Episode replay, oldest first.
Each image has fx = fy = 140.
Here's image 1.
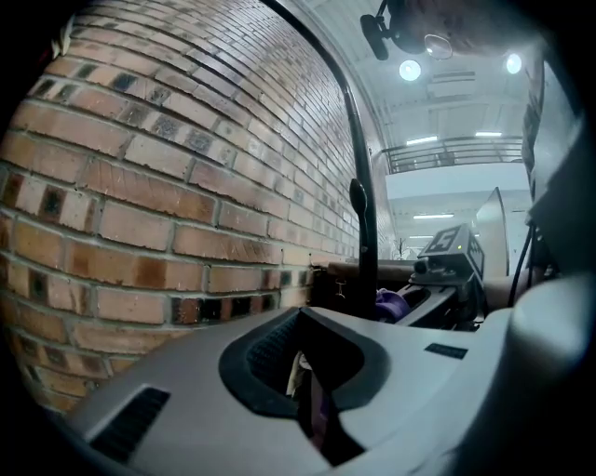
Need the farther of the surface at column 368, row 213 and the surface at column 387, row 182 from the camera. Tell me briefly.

The surface at column 387, row 182.

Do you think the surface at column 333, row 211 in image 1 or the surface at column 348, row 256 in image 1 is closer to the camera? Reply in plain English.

The surface at column 333, row 211 in image 1, by the look of it.

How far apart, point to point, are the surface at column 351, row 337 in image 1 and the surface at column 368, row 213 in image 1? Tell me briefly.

Straight line: 155 mm.

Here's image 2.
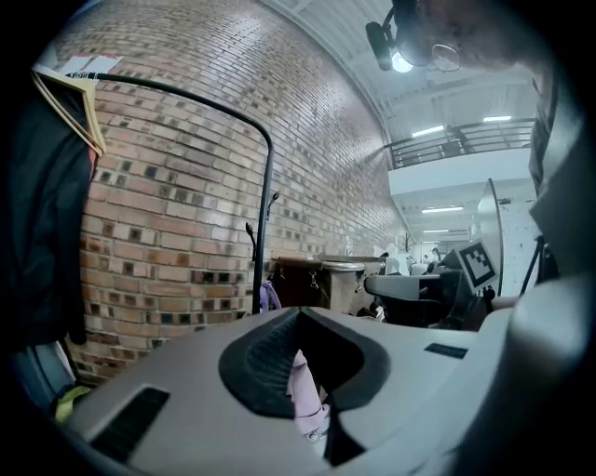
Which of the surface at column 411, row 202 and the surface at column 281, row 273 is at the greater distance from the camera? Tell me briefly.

The surface at column 411, row 202, I'd say.

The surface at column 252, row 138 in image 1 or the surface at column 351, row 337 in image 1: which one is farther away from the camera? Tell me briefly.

Farther: the surface at column 252, row 138 in image 1

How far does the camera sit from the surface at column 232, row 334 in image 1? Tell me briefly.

Maybe 66 mm.

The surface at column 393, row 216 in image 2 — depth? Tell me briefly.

3009 mm.

